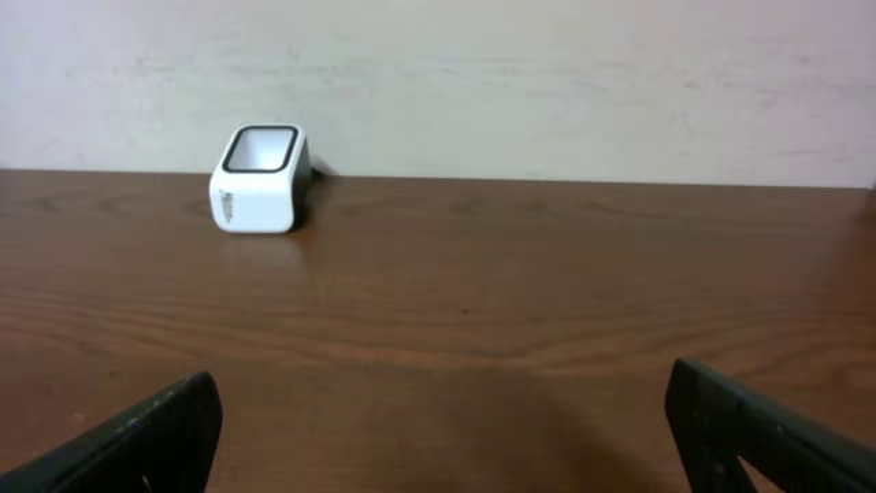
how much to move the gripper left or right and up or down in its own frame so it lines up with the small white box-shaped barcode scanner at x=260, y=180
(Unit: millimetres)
183 to the left, 59 down
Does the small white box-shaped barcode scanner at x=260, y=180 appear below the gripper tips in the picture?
no
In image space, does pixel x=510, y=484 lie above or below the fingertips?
below
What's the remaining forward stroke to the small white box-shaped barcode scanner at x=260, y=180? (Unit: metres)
0.374
